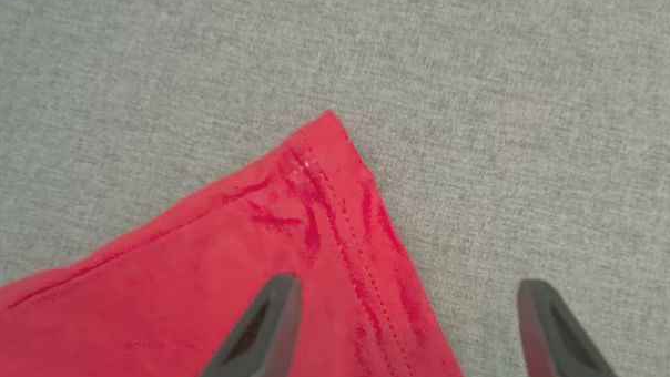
Prompt: How far back from the lens is the point at 213,244 in mm? Return JSON.
Response: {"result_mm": 161}

Prompt: Please tell me the depth of the point at 210,226 as seen from the camera. Give it in mm. Return JSON.
Response: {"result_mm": 163}

Prompt: Compute the depth of the point at 337,79 in camera coordinates. Give it in mm. Return JSON.
Response: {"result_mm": 175}

Prompt: Depth estimate for the point at 351,48, please. Give it in mm. Return JSON.
Response: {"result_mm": 178}

Prompt: How much is the distance from the point at 405,156 to the point at 337,79 in mm? Return JSON.
Response: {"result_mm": 33}

